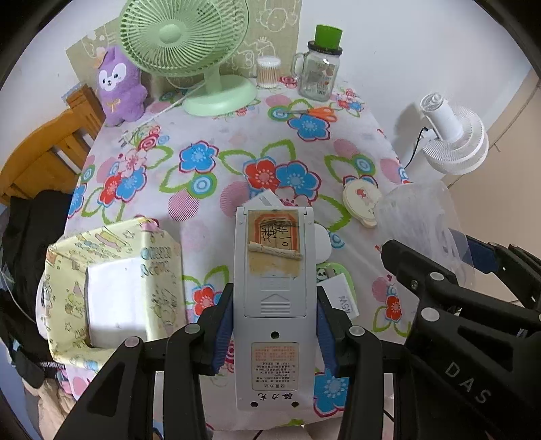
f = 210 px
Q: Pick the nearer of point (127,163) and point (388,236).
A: point (388,236)
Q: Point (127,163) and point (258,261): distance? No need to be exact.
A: 39 centimetres
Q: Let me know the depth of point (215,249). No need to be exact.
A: 27 centimetres
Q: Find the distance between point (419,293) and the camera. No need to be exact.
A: 8 centimetres
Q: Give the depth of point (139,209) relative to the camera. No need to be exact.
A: 29 centimetres
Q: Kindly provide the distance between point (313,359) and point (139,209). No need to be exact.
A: 33 centimetres
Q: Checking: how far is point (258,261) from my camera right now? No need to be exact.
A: 11 centimetres
